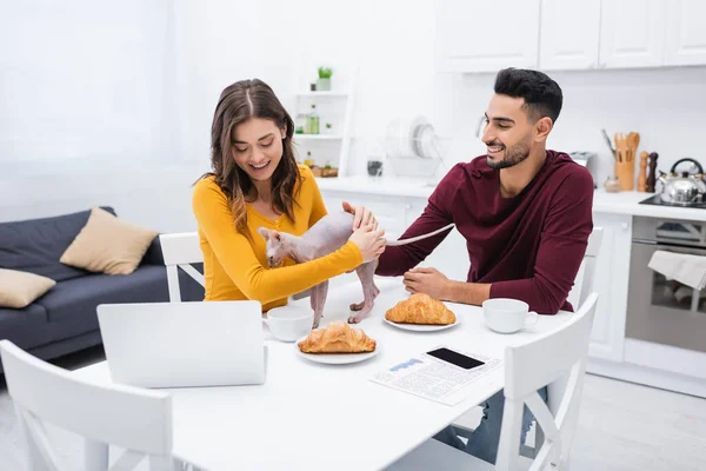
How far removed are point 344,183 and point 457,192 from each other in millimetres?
2167

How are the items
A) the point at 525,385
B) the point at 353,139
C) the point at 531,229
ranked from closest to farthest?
the point at 525,385, the point at 531,229, the point at 353,139

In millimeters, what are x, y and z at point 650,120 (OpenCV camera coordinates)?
(1579, -610, 3555)

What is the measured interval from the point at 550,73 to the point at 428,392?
2.99 metres

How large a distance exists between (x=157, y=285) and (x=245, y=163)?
6.70ft

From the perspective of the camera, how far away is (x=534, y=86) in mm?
1906

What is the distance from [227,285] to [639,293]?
2125 mm

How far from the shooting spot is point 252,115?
1764 millimetres

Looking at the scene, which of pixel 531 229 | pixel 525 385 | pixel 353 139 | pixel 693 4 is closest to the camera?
pixel 525 385

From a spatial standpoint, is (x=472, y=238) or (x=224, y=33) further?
(x=224, y=33)

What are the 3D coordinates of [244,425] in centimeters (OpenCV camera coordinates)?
(-19, 33, 116)

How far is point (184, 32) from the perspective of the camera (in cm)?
467

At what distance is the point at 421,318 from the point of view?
1.63 m

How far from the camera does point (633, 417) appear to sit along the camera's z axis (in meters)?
2.84

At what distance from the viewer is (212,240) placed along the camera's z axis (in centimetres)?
174

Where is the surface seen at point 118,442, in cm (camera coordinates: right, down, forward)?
(-33, 29, 93)

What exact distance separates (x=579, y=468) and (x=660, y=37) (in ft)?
6.60

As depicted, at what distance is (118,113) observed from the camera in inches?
171

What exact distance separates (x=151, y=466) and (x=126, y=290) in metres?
2.69

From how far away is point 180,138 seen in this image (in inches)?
189

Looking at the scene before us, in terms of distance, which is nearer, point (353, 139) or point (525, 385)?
point (525, 385)

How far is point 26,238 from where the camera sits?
11.7 ft

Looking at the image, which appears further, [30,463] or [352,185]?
[352,185]
